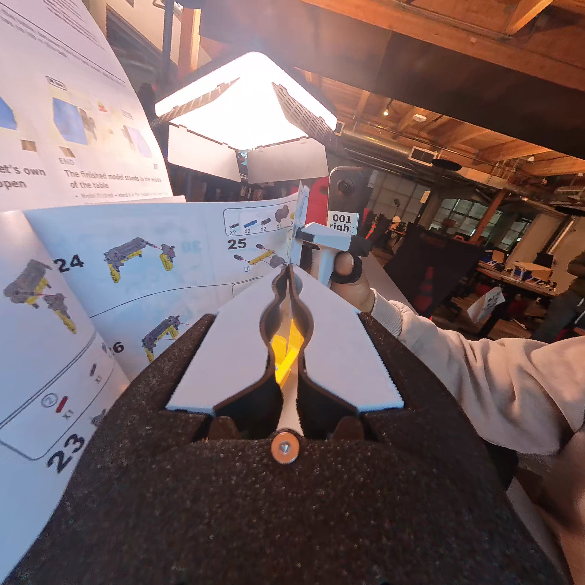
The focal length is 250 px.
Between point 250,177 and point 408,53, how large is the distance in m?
3.97

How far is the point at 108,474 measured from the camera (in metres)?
0.05

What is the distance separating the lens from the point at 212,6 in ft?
9.94

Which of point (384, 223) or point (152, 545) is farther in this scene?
point (384, 223)

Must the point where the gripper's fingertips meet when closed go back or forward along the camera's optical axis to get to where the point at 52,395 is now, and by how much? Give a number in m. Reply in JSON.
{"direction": "back", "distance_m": 0.051}

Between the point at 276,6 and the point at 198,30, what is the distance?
105.5 centimetres

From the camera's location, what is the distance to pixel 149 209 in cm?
15.5

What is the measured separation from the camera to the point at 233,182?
59.3cm

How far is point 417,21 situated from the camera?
2828 millimetres

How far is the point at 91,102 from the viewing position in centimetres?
18.6

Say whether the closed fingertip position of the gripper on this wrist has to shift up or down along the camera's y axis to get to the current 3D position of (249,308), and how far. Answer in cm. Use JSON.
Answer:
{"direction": "down", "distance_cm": 2.1}

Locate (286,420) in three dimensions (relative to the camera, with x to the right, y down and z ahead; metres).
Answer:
(-0.009, 0.205, 0.392)

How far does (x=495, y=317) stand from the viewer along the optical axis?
10.050 ft

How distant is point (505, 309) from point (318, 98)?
3.82 meters

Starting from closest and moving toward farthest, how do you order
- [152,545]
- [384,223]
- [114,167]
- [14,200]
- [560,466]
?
[152,545] → [14,200] → [114,167] → [560,466] → [384,223]

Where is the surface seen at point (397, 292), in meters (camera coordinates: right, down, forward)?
(0.436, 0.002, 1.017)

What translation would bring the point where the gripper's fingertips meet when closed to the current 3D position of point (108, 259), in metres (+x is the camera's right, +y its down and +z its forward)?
(-0.115, -0.006, 0.001)

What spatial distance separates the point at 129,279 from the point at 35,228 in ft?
0.17

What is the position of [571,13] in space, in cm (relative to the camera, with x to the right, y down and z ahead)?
(295.8, -295.5, 260.0)

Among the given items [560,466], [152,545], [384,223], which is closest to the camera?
[152,545]

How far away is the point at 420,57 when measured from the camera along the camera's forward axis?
3.07 meters

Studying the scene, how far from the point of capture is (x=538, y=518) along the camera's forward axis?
0.37m

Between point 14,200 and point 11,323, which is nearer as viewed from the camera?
point 11,323

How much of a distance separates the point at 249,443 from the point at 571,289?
227.5cm

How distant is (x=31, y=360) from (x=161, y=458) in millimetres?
90

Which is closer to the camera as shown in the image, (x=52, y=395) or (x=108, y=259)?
(x=52, y=395)

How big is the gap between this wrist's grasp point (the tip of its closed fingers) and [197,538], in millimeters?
126
